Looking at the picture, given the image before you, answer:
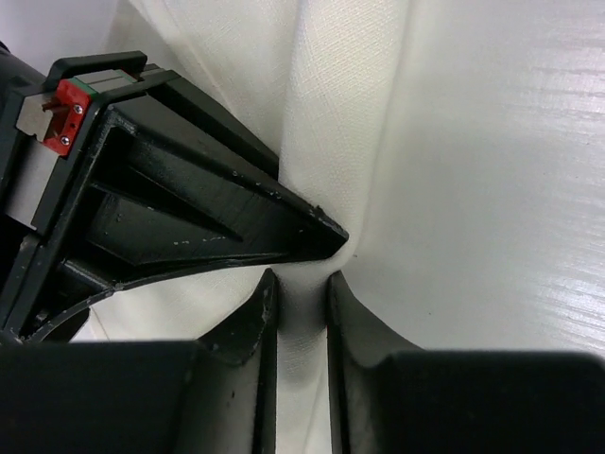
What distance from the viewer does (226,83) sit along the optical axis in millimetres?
161

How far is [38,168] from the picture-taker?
0.111 m

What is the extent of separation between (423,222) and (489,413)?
0.105 metres

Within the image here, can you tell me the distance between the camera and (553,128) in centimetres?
10.7

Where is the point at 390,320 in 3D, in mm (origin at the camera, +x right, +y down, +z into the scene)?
(32, 36, 144)

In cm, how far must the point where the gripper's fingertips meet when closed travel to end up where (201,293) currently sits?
7.1

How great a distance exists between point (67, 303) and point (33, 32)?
0.193m

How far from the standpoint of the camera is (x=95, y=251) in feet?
0.416

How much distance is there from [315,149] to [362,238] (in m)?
0.039

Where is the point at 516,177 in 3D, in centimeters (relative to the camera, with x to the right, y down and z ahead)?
(6.5, -1.6, 11.4)

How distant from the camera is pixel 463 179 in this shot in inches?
4.80

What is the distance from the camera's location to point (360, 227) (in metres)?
0.142

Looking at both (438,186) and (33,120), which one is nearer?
(33,120)

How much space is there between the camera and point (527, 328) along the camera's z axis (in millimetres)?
120

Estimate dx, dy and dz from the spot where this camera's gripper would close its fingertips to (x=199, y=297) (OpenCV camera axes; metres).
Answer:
(-0.055, 0.018, 0.046)

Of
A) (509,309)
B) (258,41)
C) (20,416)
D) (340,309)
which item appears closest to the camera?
(20,416)

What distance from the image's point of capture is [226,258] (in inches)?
5.03

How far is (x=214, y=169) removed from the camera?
11.4cm

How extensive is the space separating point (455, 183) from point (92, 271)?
125mm

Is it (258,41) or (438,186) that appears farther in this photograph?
(258,41)

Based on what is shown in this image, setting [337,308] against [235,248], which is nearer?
[337,308]

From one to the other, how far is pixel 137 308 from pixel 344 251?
0.487ft

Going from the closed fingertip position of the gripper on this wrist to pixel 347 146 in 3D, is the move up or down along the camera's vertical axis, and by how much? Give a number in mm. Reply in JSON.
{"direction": "up", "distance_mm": 47}

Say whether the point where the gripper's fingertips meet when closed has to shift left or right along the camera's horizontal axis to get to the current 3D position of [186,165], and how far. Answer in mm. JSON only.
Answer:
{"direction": "left", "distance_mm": 35}

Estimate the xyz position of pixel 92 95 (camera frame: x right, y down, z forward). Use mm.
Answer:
(-61, -38, 103)

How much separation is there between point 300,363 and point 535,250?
9.7 centimetres

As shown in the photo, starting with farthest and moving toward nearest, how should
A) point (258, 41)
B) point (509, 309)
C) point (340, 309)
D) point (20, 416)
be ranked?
point (258, 41)
point (509, 309)
point (340, 309)
point (20, 416)
